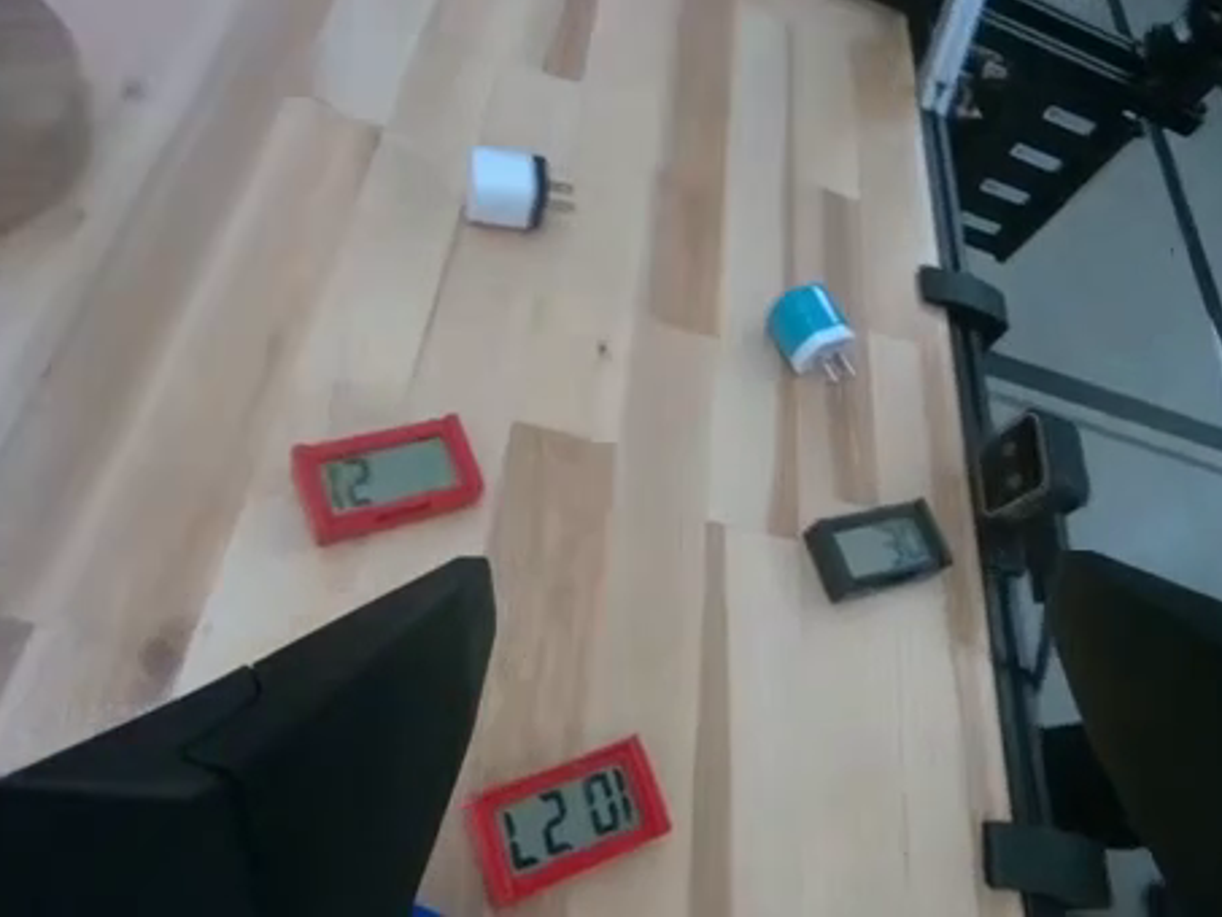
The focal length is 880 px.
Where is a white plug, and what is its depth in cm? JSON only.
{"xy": [516, 192], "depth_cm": 40.7}
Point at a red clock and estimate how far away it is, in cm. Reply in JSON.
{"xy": [570, 818], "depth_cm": 29.4}
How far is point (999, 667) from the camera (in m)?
0.41
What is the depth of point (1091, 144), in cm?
76.4
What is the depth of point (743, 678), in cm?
35.5
